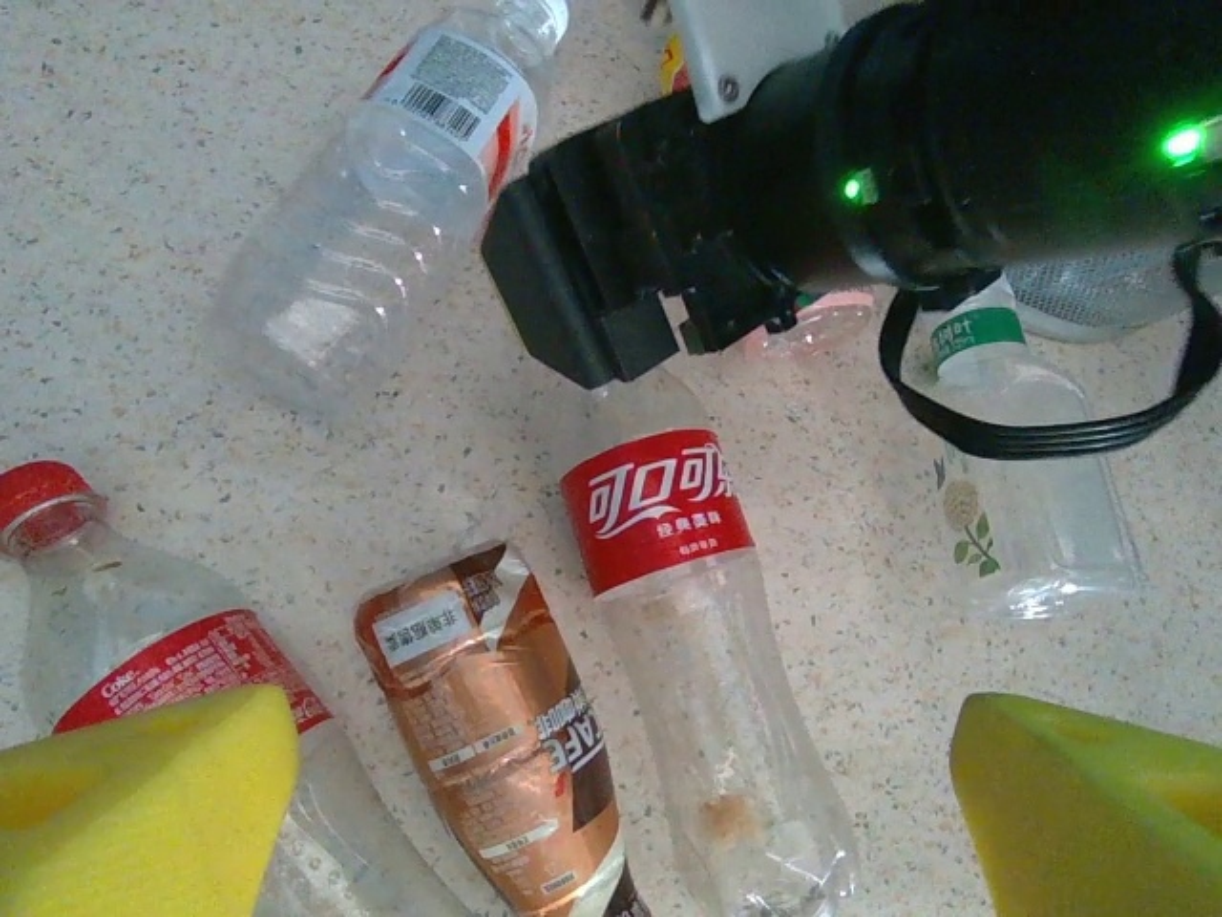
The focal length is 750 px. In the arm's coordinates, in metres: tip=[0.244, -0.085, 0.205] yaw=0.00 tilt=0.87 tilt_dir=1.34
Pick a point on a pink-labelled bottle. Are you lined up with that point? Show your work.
Pink-labelled bottle: at (760, 831)
Where the gripper would land if lowered straight down: (500, 737)
Gap right in the picture ≈ 0.085 m
Gap up in the picture ≈ -0.028 m
Picture right, in the arm's axes = (cos(yaw), sin(yaw)) = (cos(0.00), sin(0.00)) = (1.000, 0.000)
Picture up, in the arm's axes = (-sin(yaw), cos(yaw)) = (0.000, 1.000)
Move = gap right × picture right + gap up × picture up = 0.085 × (1.000, 0.000) + (-0.028) × (0.000, 1.000) = (0.085, -0.028) m
Target = tip + move = (0.244, -0.085) + (0.085, -0.028) = (0.329, -0.113) m
Distance to move = √(0.085² + (-0.028)²) = 0.089 m
Lined up (within 0.02 m)? 0.089 ≥ 0.02, so no
